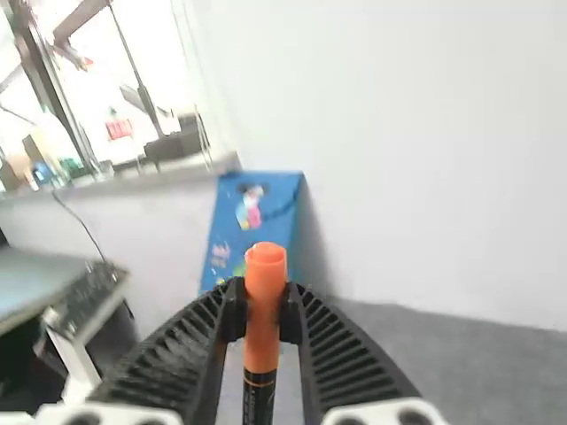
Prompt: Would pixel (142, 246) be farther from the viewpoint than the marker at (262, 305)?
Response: yes

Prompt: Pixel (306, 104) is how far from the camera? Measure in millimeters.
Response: 575 millimeters

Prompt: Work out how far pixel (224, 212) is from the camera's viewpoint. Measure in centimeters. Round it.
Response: 71 centimeters

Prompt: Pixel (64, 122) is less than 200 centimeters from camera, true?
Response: yes

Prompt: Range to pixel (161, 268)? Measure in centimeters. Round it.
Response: 106 centimeters

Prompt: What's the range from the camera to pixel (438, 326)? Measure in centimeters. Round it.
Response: 54 centimeters

